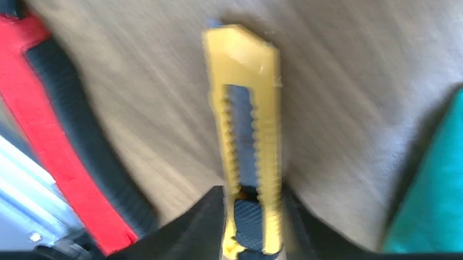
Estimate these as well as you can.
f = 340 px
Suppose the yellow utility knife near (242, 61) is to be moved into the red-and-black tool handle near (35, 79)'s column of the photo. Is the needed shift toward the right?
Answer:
no
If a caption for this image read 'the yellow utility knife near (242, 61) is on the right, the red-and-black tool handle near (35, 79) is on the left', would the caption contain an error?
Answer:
no
